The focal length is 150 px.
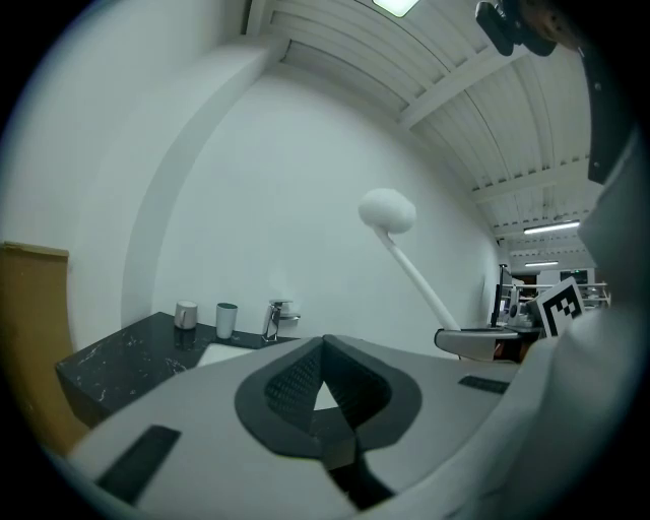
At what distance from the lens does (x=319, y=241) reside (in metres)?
0.81

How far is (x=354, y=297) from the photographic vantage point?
2.838 feet

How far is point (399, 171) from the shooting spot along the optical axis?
3.438 ft

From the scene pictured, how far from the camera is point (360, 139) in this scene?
3.101ft

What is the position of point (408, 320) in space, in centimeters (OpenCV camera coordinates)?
(60.2, 44.5, 100.2)

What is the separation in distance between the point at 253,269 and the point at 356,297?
0.58 meters

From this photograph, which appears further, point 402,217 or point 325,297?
point 325,297

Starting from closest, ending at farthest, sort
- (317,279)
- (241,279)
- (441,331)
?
(441,331)
(241,279)
(317,279)

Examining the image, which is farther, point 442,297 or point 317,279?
point 442,297

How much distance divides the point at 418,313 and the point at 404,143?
1.48m

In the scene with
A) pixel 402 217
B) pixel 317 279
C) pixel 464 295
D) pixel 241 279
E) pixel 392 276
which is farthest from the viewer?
pixel 464 295

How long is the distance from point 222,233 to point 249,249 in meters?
0.15

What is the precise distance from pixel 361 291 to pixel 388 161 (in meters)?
0.99

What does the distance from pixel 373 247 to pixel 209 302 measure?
3.041ft

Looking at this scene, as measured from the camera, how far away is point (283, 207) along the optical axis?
739mm

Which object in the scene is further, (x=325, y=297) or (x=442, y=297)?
(x=442, y=297)

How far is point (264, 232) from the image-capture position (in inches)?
27.58

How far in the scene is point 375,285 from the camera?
3.009 ft

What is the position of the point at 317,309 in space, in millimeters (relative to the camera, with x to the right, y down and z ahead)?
(-47, 262, 786)

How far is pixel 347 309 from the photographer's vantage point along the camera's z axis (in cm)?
84.5

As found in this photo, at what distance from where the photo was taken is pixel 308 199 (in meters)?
0.79

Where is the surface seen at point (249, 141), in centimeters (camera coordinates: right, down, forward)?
(-42.1, -64.7, 66.5)

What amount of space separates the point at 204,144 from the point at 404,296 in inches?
60.05
